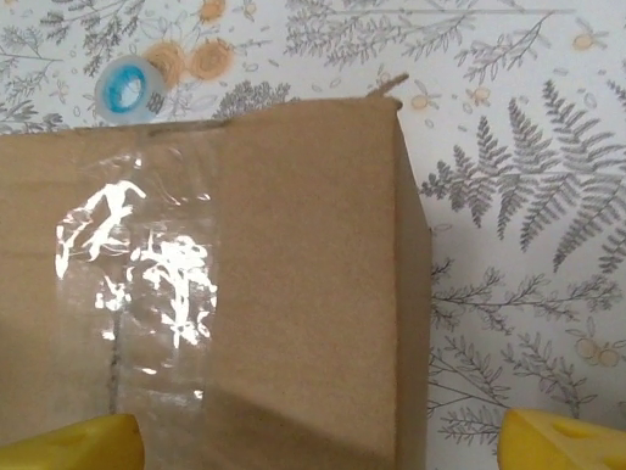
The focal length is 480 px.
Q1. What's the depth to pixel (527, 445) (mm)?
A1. It's 79 mm away.

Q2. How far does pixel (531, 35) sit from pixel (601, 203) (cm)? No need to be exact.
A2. They're about 10 cm apart.

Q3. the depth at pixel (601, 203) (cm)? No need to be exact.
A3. Close to 24 cm.

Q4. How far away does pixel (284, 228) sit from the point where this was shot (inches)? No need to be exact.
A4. Roughly 4 in.

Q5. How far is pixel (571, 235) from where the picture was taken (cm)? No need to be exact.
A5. 24 cm, roughly.

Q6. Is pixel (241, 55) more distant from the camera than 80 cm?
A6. no

